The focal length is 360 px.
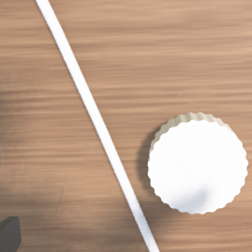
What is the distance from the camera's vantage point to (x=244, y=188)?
20.1 centimetres

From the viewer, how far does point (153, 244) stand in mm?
209

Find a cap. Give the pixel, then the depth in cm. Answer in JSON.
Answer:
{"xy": [197, 163], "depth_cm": 17.9}

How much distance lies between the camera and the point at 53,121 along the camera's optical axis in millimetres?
203

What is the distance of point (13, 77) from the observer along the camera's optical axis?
0.199 metres

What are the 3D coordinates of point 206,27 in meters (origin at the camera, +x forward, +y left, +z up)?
(0.183, -0.041, 0.050)

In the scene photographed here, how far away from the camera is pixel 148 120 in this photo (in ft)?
0.647

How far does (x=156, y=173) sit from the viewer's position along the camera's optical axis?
183 millimetres

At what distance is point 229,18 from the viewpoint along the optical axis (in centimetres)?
18.1

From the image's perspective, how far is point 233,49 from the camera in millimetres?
184
